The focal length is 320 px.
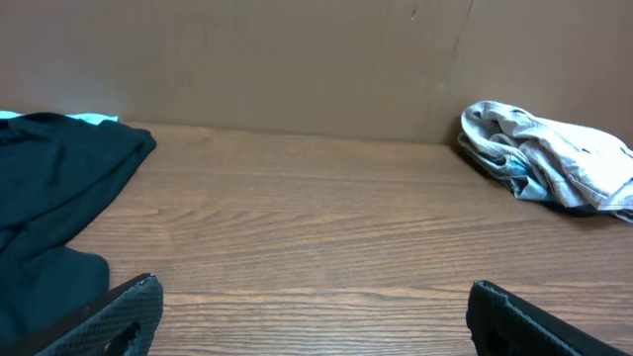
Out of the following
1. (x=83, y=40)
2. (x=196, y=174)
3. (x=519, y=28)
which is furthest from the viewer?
(x=519, y=28)

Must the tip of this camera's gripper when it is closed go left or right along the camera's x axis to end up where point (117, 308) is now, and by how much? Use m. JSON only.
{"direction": "left", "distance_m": 0.046}

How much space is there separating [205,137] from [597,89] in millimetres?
805

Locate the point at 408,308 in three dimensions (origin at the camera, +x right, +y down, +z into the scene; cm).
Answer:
(8.7, 12.2, 30.4)

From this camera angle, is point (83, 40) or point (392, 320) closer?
point (392, 320)

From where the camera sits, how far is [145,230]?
340 mm

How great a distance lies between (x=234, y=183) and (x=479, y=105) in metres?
0.478

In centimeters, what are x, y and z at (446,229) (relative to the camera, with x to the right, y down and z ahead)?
(17.0, 6.7, 42.2)

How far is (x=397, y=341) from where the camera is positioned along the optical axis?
0.892ft

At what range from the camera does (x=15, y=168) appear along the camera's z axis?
1.152 ft

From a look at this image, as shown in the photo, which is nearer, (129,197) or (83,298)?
(83,298)

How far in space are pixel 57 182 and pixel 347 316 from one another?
346mm

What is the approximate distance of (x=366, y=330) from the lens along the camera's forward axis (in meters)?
0.277

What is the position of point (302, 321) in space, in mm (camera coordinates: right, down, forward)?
(-13, 123, 275)

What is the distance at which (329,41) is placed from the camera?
0.534m

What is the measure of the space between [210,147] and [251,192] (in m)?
0.145

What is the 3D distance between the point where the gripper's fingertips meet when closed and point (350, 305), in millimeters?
220

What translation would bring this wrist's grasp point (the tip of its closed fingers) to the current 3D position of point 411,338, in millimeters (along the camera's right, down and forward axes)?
(83, 104, 181)

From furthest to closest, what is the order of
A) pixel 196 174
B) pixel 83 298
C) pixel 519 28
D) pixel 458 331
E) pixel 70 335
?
pixel 519 28 → pixel 196 174 → pixel 458 331 → pixel 83 298 → pixel 70 335

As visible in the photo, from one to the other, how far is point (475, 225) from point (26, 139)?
59.5 cm

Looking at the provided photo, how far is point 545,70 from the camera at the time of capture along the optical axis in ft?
2.058

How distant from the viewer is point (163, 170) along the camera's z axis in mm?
445

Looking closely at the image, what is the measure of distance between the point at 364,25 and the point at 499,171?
0.338m

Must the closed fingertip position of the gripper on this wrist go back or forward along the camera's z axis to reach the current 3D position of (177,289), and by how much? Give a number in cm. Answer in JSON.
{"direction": "forward", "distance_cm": 18.9}

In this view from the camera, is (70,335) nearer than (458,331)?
Yes

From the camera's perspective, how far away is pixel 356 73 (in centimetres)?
57.4

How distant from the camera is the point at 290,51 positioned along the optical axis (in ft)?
1.755
